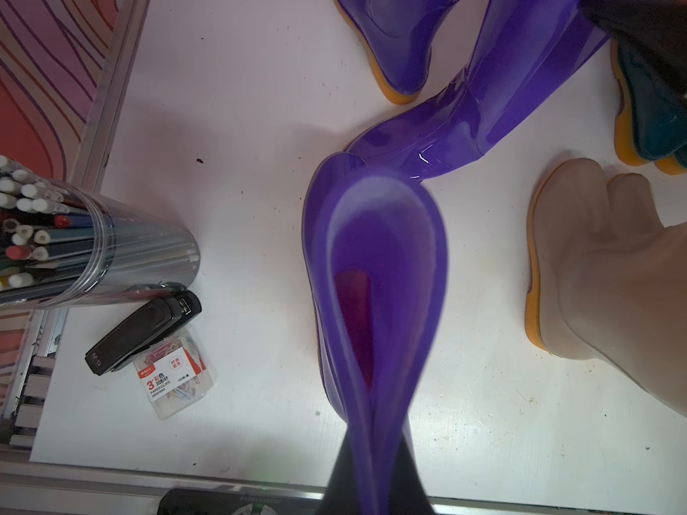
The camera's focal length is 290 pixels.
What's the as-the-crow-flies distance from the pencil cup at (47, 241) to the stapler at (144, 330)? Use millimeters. 154 mm
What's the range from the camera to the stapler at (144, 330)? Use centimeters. 30.7 cm
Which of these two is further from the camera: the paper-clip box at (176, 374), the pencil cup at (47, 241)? the paper-clip box
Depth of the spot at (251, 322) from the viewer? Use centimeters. 35.2 cm
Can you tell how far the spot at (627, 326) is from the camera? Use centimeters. 21.8 cm
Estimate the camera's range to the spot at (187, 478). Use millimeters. 333 mm
